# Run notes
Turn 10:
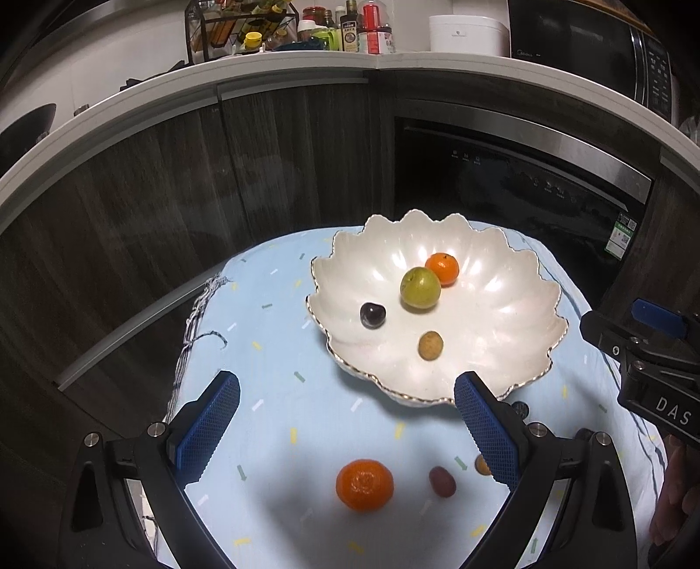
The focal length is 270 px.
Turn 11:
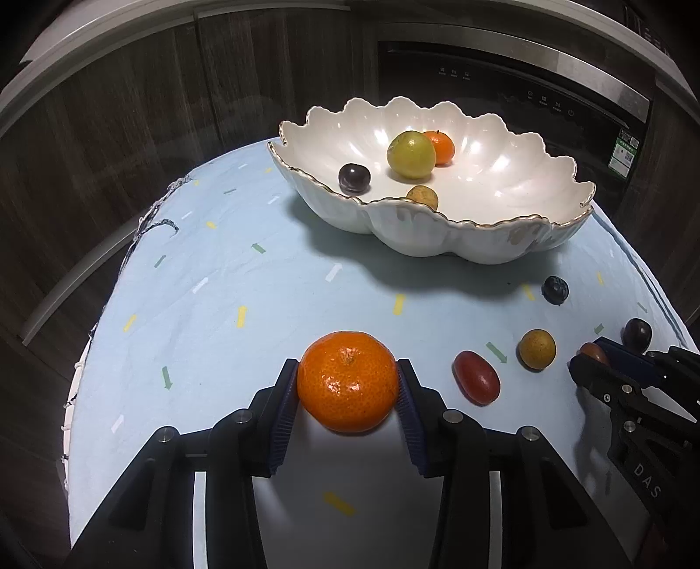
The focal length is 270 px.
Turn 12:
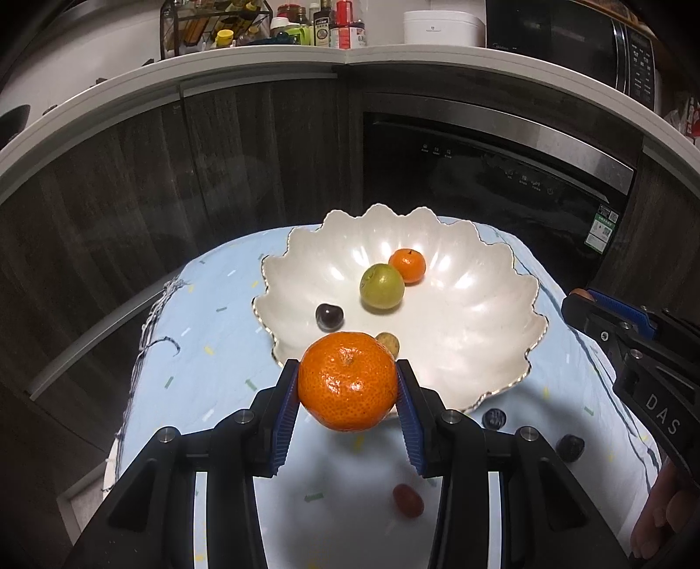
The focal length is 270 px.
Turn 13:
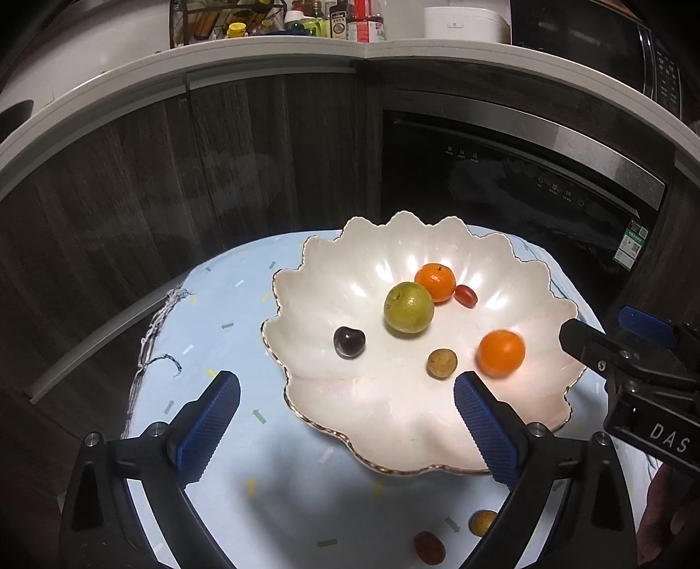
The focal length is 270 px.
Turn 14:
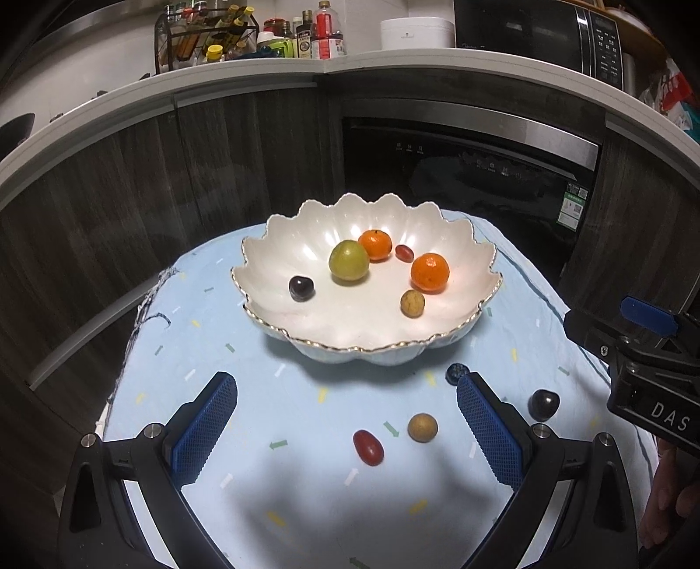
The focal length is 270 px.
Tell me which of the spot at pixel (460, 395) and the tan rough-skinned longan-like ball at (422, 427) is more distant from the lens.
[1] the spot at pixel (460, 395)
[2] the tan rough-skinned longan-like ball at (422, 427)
2

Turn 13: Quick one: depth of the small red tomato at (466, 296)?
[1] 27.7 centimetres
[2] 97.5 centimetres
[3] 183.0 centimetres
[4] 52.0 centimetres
1

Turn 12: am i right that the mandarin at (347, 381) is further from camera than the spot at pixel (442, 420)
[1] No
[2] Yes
2

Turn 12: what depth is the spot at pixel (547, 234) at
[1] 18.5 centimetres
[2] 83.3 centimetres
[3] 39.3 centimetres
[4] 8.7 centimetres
3

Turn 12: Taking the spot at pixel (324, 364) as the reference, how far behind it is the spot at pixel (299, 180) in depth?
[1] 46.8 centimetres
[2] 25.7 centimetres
1

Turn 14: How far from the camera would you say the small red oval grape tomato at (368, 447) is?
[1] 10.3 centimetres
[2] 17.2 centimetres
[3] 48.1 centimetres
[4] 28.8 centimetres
2

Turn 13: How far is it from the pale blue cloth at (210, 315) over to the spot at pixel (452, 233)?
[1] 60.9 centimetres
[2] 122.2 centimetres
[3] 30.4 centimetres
3

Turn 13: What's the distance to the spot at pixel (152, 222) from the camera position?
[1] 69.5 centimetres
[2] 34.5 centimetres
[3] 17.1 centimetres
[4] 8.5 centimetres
2

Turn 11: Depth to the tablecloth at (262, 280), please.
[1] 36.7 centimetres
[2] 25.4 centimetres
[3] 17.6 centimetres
3

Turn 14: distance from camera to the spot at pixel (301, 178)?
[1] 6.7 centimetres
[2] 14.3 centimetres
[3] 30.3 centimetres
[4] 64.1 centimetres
4

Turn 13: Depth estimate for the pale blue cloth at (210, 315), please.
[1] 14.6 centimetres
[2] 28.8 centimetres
2

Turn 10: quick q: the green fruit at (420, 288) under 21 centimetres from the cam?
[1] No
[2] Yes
1

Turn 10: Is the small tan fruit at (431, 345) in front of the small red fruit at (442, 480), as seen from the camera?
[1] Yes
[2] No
2

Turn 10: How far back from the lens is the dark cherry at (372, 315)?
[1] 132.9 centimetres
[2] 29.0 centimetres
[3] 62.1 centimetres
2

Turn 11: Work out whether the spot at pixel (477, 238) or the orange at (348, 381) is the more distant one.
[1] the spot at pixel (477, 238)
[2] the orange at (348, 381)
1

